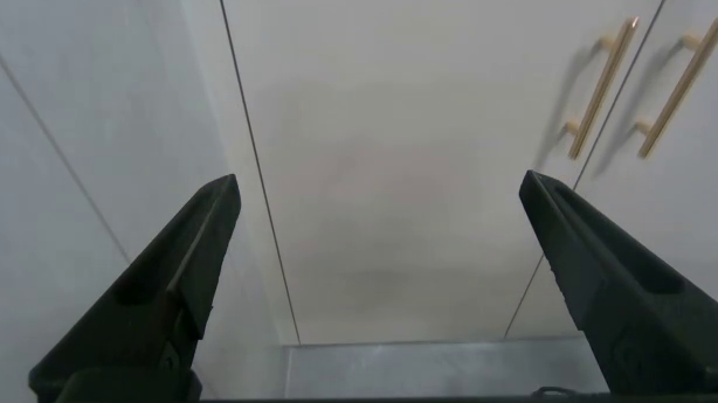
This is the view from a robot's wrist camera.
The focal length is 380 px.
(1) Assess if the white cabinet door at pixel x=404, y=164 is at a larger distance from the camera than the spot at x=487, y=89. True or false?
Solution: True
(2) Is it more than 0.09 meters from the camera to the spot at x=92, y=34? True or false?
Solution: True
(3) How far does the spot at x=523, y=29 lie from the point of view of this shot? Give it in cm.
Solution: About 33.3 centimeters
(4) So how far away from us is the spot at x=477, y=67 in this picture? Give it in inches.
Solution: About 13.9 inches
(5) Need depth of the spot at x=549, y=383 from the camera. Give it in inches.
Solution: About 31.7 inches
